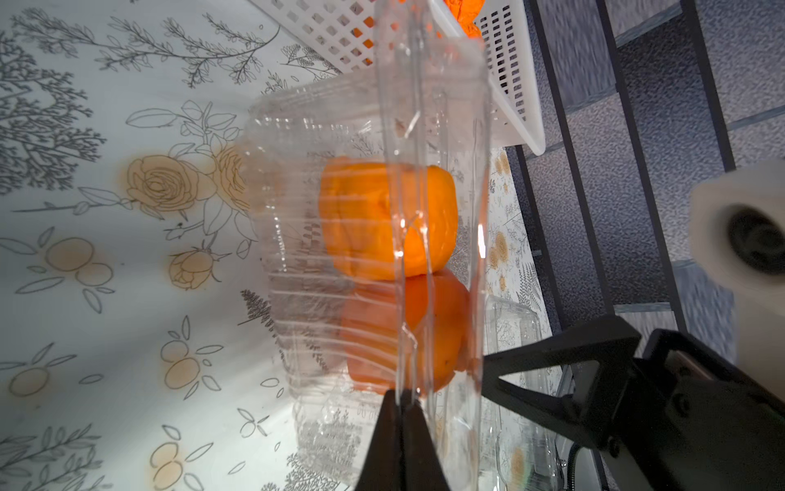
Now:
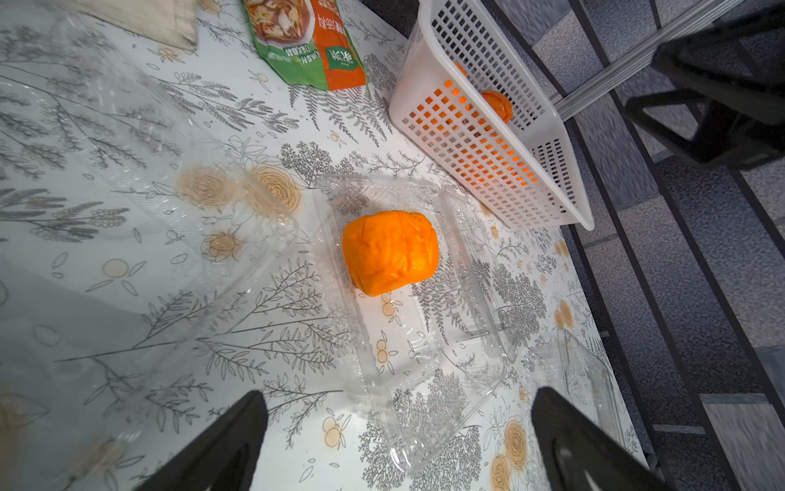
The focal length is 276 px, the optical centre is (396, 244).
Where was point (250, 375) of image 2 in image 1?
out of view
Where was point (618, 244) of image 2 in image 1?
[562, 154]
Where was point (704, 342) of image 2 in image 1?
[628, 258]
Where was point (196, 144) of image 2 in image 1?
out of view
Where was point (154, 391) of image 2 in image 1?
out of view
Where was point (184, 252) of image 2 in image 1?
out of view
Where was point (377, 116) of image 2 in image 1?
out of view
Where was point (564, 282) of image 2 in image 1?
[502, 208]
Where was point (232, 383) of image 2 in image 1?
out of view
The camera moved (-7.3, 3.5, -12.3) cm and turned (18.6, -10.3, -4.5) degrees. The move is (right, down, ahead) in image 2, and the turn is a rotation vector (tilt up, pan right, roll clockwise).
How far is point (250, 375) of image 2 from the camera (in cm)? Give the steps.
Match in image 1: out of view, so can't triangulate
Depth by eye: about 15.9 cm
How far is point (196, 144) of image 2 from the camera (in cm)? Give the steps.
Match in image 1: out of view, so can't triangulate
Depth by eye: about 18.5 cm
